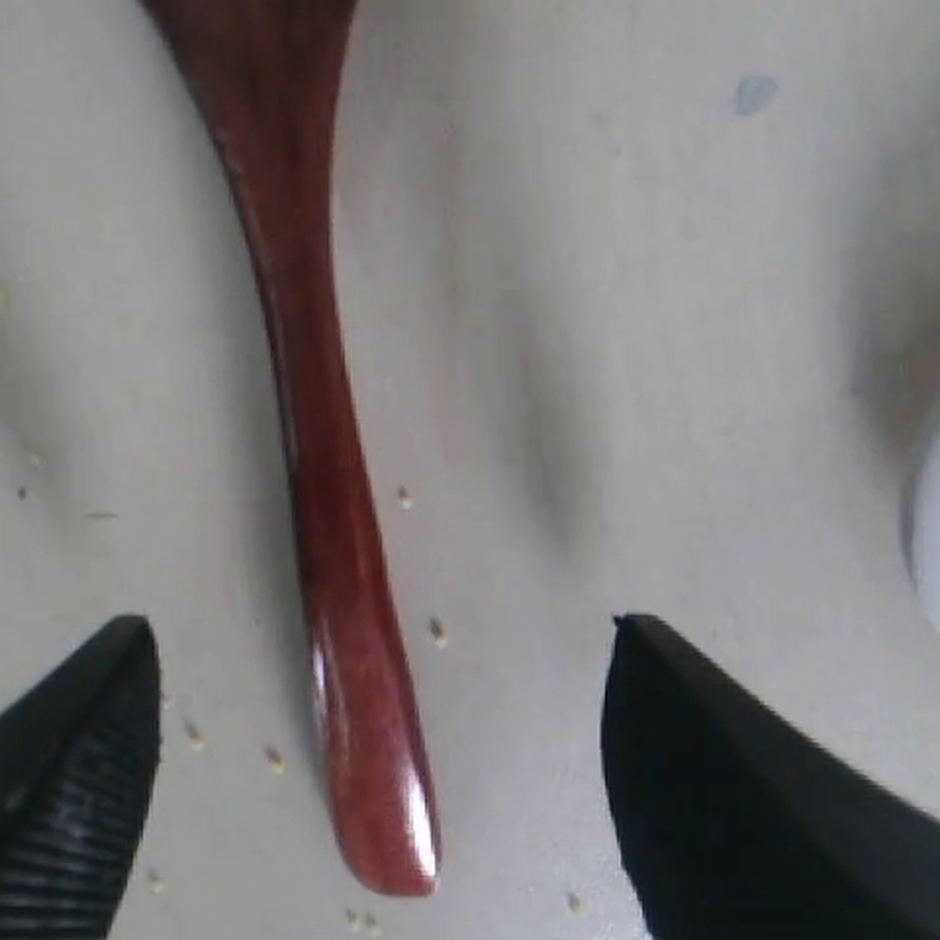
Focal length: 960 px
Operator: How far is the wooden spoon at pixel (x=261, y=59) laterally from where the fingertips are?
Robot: 1.3 cm left.
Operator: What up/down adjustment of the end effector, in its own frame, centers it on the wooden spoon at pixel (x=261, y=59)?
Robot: 7.3 cm up.
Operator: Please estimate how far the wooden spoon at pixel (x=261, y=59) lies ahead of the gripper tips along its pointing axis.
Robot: Roughly 0.6 cm.
